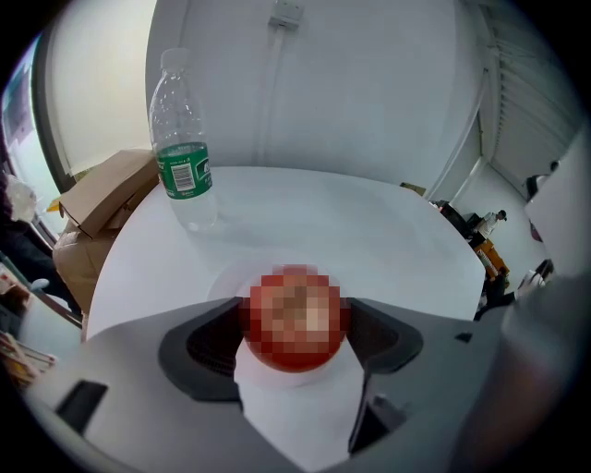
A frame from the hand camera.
If I'm looking through this camera, how far away is the small white plate at pixel (227, 282) (cm)? Digits only.
15.7

Say which is more distant from the camera: the red apple at pixel (295, 319) or the spot at (219, 144).
spot at (219, 144)

Camera distance of the spot at (385, 212) (cm)? Digits only.
36.1

Work out how far the spot at (244, 277) is from the camera's viewpoint. Use cm. Digits only.
16.4

Please tell me whether the spot at (217, 131) or the spot at (350, 240) is farther from the camera.
spot at (217, 131)

What is the depth value of the spot at (397, 156) (cm)? Digits only.
67.0

Where along the depth axis is the spot at (414, 161), counting from the camera (cm)? Digits only.
75.0

